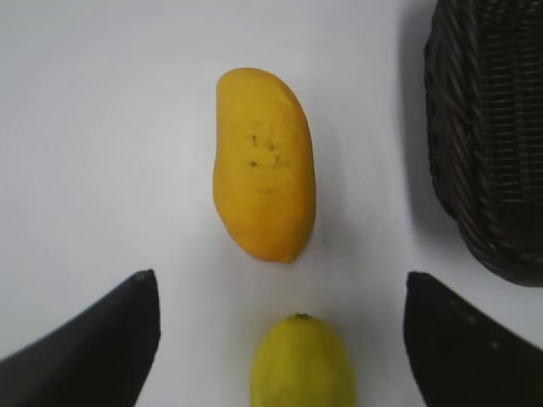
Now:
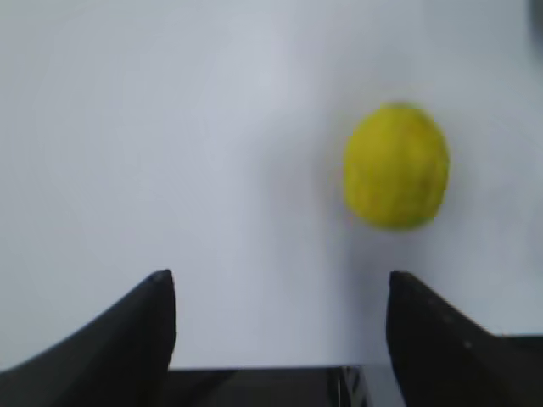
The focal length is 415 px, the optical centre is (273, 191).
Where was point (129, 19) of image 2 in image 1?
[27, 219]
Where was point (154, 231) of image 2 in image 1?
out of view
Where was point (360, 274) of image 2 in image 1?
out of view
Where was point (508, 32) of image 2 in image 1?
[398, 232]
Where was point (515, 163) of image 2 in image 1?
hidden
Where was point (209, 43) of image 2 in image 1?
[113, 242]
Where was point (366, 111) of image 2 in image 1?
[276, 307]
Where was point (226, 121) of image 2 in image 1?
hidden
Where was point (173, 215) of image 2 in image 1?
out of view
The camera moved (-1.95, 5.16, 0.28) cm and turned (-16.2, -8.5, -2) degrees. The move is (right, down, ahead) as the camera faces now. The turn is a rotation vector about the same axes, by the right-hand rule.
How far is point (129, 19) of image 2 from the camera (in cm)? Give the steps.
In image 1: (27, 219)
Lens distortion: small
Without the rotation = (27, 219) rotated by (16.2, 8.5, 2) degrees = (101, 95)
Parallax in y = 95 − 19 = 76 px
Pixels from centre = 95 − 191 = -96 px
Depth = (focal length × move down − pixels from centre × move ahead) ÷ parallax = (415 × 5.16 − (-96) × 0.28) ÷ 76 = (2141.4 − (-26.88)) ÷ 76 = 2168.28 ÷ 76 = 28.5 cm
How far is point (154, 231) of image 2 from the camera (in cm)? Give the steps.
In image 1: out of view, so can't triangulate
Depth ≈ 32.3 cm
